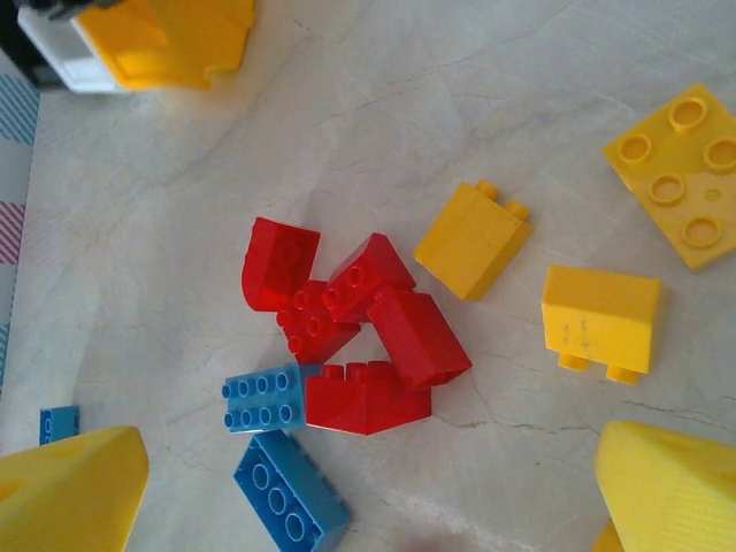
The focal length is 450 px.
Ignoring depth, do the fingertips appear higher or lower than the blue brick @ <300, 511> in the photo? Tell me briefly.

In the photo, the fingertips appear higher than the blue brick @ <300, 511>.

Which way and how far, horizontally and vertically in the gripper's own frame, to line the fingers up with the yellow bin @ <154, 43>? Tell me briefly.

Move 14.3 centimetres left and 8.1 centimetres up.

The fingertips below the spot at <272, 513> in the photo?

No.

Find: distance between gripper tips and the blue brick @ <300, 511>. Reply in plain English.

Straight-line range from the fingertips to the blue brick @ <300, 511>: 15.0 centimetres.

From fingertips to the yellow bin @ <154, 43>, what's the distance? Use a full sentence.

The gap between the jaw tips and the yellow bin is about 31.7 centimetres.

